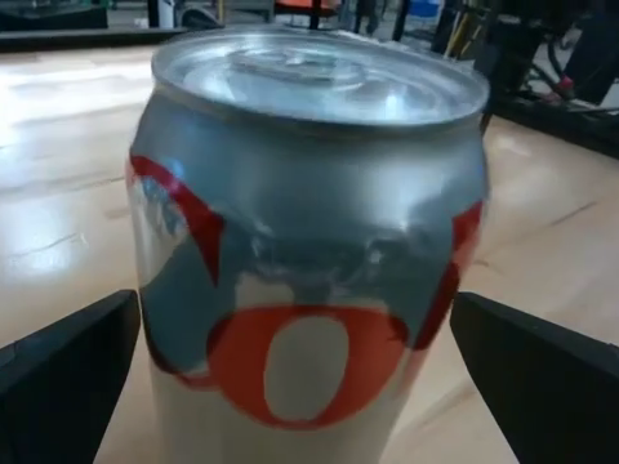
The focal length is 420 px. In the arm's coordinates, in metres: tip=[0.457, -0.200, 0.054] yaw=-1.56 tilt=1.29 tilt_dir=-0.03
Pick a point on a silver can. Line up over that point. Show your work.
Silver can: at (308, 172)
Going straight down, the gripper lands at: (263, 432)
Error right in the image: about -0.009 m (measured in the arm's xy plane; from this camera angle, the point appears right of the landing spot)
Error up in the image: about -0.019 m (measured in the arm's xy plane; from this camera angle, the point appears above the landing spot)
Image right, in the arm's axes = (cos(yaw), sin(yaw)) = (cos(-1.56), sin(-1.56)) = (0.011, -1.000)
Image up, in the arm's axes = (-sin(yaw), cos(yaw)) = (1.000, 0.011)
Move = error right * image right + error up * image up = -0.009 * (0.011, -1.000) + (-0.019) * (1.000, 0.011) = (-0.019, 0.009) m
Goal = tip + move = (0.457, -0.200) + (-0.019, 0.009) = (0.438, -0.191) m
Distance to move = sqrt((-0.019)^2 + 0.009^2) = 0.021 m
Lined up already (within 0.02 m)? 0.021 >= 0.02, so no
